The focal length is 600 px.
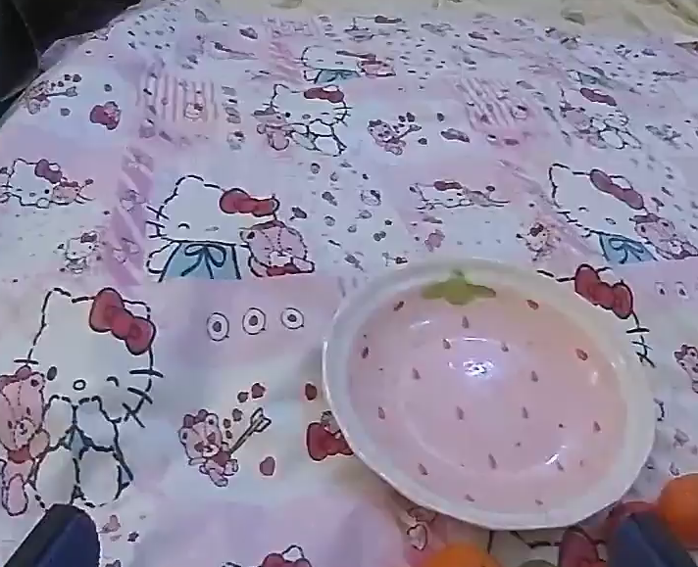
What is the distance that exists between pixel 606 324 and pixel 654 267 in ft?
0.330

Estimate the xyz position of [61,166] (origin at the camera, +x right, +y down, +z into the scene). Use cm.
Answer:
(-22.3, -9.5, 42.8)

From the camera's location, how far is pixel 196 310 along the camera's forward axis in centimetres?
35.4

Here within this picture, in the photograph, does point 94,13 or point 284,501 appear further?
point 94,13

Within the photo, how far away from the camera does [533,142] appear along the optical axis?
56.5 centimetres

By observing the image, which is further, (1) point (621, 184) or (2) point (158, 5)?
(2) point (158, 5)

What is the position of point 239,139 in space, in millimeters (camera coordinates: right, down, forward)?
(-96, -128, 518)

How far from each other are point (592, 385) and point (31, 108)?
0.474 m

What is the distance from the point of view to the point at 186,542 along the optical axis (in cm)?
24.3

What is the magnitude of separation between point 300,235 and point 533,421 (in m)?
0.201

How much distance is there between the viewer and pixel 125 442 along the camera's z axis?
0.960 feet

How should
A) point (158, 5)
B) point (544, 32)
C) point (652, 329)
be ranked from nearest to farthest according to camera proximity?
point (652, 329) → point (158, 5) → point (544, 32)

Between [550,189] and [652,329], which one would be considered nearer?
[652,329]

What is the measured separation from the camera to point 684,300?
1.343 ft

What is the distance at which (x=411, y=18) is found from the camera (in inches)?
34.15

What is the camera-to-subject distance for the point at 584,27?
3.170ft

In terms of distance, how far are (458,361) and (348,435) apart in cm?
10.9

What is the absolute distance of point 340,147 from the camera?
21.04 inches

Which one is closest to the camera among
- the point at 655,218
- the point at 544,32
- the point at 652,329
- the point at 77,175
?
the point at 652,329

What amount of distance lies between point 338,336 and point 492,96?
400 millimetres

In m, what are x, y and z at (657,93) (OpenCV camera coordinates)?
(0.416, -0.267, 0.718)

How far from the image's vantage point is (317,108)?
584 millimetres

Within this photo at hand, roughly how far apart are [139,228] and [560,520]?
0.324 meters
